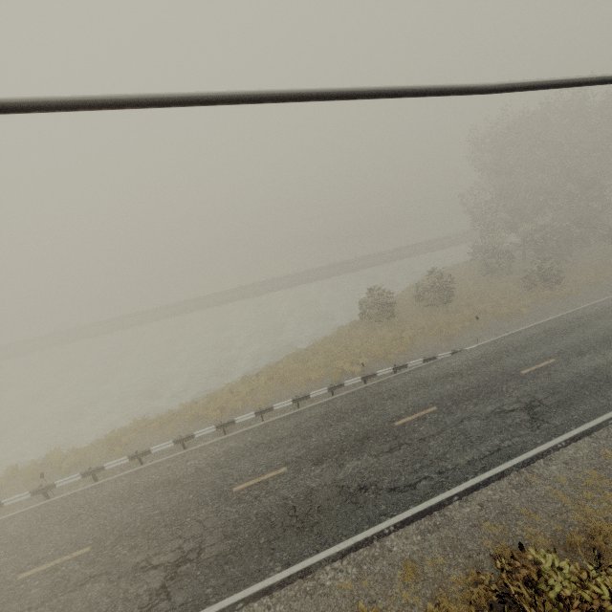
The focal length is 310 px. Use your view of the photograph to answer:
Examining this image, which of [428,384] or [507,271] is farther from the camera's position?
[507,271]

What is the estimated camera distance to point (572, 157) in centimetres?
2584

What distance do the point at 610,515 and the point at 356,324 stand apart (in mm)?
18126

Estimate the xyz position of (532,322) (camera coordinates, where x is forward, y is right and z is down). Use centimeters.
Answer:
(2070, 1530, 113)

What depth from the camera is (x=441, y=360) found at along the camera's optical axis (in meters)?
18.3

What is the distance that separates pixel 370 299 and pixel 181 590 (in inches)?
812

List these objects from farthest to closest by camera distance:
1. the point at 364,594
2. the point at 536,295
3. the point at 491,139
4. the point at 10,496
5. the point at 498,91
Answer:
the point at 491,139, the point at 536,295, the point at 10,496, the point at 364,594, the point at 498,91

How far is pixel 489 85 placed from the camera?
2273mm

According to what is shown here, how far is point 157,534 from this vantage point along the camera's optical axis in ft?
36.1

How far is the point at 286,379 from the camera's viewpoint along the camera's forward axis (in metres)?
19.9

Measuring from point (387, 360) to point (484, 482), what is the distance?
9303 mm

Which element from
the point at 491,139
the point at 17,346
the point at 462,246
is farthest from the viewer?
the point at 462,246

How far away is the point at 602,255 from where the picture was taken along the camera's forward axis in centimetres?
3039

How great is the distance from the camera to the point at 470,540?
916cm

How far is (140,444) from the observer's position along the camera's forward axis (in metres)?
16.5

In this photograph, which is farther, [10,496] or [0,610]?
[10,496]

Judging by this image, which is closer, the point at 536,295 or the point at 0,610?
the point at 0,610

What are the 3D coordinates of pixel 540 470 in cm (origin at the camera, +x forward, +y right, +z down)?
(1078, 827, 581)

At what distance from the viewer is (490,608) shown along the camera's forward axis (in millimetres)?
7273

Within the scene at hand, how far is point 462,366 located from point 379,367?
183 inches
